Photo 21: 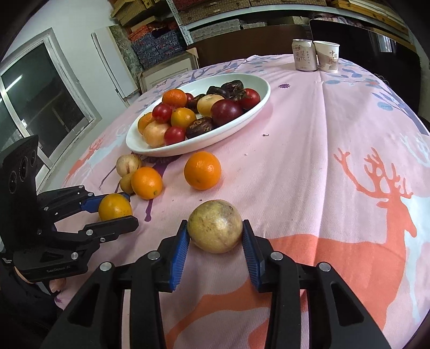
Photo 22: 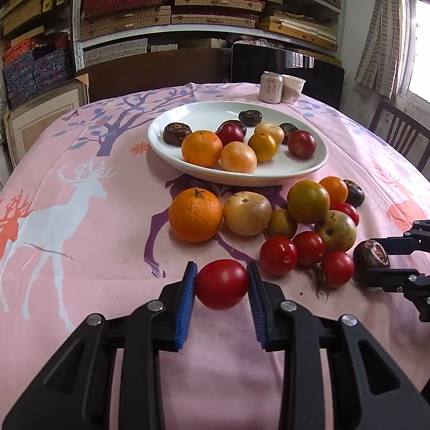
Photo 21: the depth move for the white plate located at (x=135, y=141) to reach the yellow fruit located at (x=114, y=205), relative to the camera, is closer
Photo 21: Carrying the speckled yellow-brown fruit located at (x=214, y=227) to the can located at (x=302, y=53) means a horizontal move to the right in the frame.
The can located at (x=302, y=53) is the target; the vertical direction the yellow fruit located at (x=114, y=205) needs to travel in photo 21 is up.
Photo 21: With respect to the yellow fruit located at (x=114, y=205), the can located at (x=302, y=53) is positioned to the right in the frame.
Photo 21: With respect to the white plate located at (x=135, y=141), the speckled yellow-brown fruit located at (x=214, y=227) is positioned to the right in the frame.
